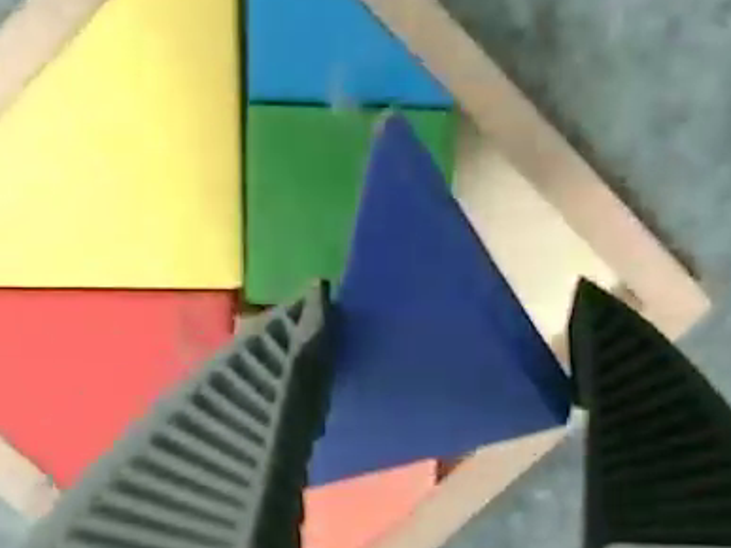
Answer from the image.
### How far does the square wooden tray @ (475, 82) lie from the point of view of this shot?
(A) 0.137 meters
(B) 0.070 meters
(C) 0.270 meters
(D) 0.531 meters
(A) 0.137 meters

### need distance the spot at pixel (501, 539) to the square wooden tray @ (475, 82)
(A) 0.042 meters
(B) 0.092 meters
(B) 0.092 meters

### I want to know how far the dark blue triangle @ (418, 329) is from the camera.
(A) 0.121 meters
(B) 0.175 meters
(A) 0.121 meters

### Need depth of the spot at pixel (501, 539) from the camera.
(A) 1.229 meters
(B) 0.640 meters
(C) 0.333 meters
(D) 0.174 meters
(D) 0.174 meters

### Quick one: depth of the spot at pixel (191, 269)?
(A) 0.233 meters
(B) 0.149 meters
(B) 0.149 meters

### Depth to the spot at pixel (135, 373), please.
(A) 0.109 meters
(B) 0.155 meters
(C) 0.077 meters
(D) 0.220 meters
(B) 0.155 meters

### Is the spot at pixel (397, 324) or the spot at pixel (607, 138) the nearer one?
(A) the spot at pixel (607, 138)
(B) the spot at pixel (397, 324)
(B) the spot at pixel (397, 324)

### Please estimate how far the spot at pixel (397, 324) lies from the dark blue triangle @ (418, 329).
0.003 meters.

